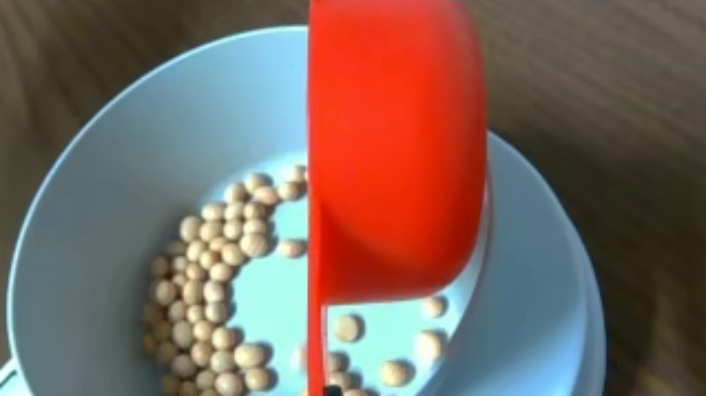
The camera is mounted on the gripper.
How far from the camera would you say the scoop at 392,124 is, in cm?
12.2
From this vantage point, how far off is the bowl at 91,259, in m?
0.192
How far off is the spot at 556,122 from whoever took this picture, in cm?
25.6
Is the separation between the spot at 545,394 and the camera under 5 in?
no
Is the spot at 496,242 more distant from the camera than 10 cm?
yes
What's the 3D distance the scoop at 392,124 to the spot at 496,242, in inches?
3.2
